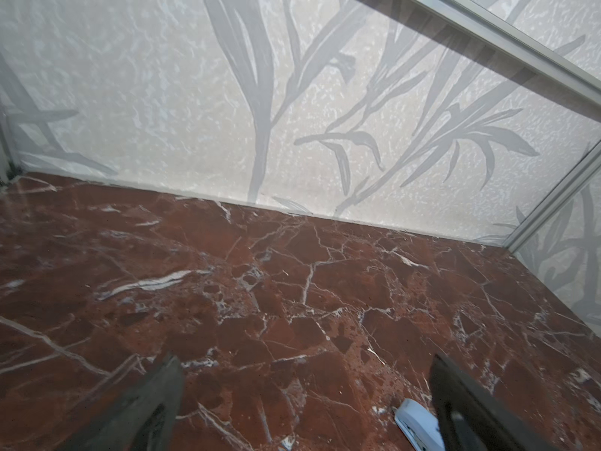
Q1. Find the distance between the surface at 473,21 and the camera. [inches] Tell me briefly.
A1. The range from the camera to the surface at 473,21 is 15.3 inches.

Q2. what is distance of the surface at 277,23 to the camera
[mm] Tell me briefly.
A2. Looking through the camera, the surface at 277,23 is about 380 millimeters away.

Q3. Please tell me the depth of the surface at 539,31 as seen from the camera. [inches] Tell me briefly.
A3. The depth of the surface at 539,31 is 17.6 inches.

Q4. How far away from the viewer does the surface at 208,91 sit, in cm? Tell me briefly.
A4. The surface at 208,91 appears at a camera distance of 41.7 centimeters.

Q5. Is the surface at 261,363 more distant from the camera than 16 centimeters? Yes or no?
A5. yes

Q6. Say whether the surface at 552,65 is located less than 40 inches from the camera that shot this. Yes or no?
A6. yes

